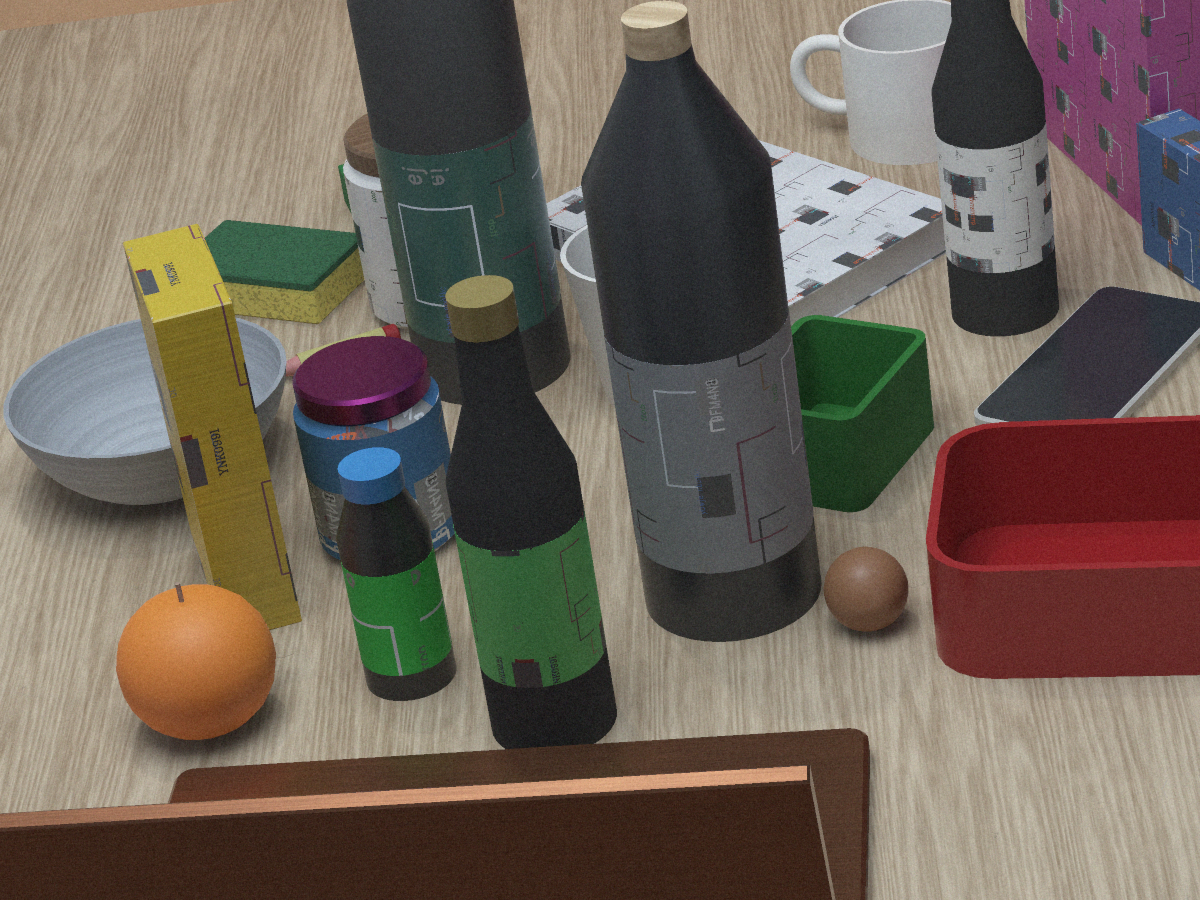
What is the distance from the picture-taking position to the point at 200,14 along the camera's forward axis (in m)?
2.354

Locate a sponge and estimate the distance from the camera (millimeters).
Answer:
(285, 269), 1914 millimeters

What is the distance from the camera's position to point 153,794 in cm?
152.2

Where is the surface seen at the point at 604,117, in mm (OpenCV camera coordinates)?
(3, -217, 2106)

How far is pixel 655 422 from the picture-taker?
1.512 metres

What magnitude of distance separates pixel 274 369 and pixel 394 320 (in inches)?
4.82

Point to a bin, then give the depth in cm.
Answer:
(878,423), 164.8 cm

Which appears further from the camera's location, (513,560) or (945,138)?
(945,138)

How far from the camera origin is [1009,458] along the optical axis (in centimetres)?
159.6

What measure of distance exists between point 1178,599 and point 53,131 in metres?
1.015

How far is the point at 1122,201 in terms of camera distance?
1.894 metres

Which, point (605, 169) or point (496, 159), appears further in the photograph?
point (496, 159)

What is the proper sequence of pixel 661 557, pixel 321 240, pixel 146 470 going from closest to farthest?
pixel 661 557 → pixel 146 470 → pixel 321 240

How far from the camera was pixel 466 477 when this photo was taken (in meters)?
1.440

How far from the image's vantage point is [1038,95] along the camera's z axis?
68.05 inches

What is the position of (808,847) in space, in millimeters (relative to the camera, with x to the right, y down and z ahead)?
(75, 143, 1166)

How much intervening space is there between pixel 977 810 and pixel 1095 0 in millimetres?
607

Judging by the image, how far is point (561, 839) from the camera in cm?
116.7

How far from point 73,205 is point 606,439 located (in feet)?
1.694
